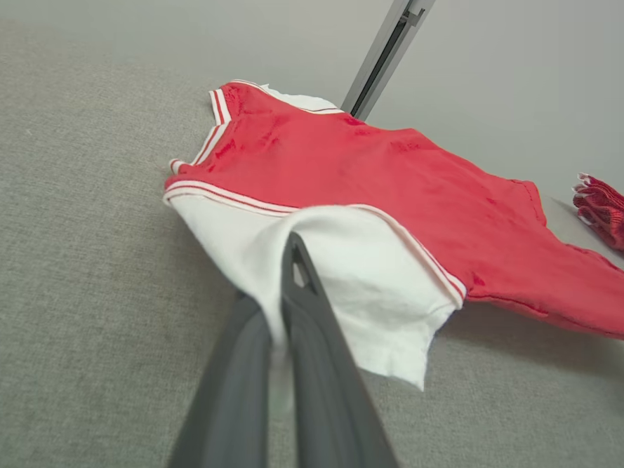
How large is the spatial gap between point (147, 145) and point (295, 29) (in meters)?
0.557

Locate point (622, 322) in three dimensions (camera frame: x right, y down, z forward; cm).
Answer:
(23.2, 6.6, 26.6)

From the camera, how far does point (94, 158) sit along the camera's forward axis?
0.224 meters

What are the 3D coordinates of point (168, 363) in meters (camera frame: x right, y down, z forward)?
(-0.071, 0.063, 0.165)

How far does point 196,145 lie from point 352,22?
567mm

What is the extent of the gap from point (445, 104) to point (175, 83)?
696 mm

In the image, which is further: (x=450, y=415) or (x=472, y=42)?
(x=472, y=42)

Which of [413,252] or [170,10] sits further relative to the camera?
[170,10]

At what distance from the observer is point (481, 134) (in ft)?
2.985

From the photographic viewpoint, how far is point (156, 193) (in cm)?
22.5

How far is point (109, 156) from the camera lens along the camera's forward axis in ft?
0.760

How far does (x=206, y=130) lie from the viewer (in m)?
0.304

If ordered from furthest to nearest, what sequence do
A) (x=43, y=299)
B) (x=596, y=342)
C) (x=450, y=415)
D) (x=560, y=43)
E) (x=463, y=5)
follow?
1. (x=560, y=43)
2. (x=463, y=5)
3. (x=596, y=342)
4. (x=450, y=415)
5. (x=43, y=299)

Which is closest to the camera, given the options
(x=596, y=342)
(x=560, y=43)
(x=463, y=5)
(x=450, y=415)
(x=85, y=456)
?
(x=85, y=456)

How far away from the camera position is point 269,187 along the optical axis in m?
0.247

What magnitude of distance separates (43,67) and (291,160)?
0.245 m

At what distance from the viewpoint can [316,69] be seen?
740 millimetres

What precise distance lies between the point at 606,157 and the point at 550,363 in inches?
39.86

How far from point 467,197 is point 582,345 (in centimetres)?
16.3

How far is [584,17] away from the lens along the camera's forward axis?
72.5cm

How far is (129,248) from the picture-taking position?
190 mm

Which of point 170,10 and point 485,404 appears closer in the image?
point 485,404

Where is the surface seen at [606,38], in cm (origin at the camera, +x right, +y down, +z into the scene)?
(65.6, -43.5, 76.0)
